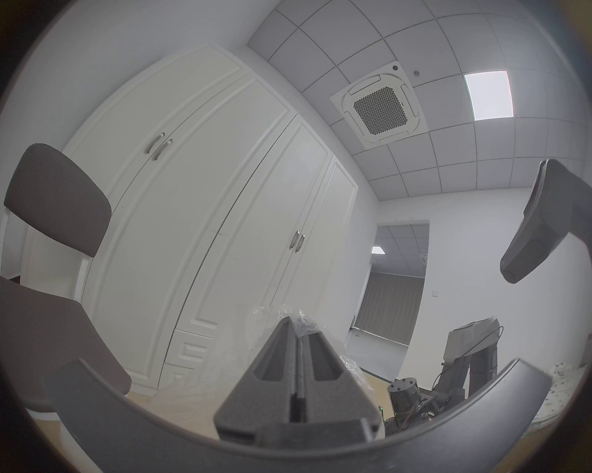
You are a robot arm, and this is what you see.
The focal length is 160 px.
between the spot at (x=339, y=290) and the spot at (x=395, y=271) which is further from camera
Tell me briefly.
The spot at (x=395, y=271), by depth.
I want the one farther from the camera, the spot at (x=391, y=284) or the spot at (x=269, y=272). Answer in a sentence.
The more distant is the spot at (x=391, y=284).
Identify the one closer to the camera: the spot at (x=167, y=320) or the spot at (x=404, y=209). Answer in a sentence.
I'd say the spot at (x=167, y=320).
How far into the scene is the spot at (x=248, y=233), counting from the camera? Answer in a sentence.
That's 2.3 ft.
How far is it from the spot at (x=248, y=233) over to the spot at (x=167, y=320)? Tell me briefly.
Estimated: 1.7 ft.
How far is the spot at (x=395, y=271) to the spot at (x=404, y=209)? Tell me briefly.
Roughly 14.7 ft in a straight line.
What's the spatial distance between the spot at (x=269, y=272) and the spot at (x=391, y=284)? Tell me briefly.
~23.1 ft
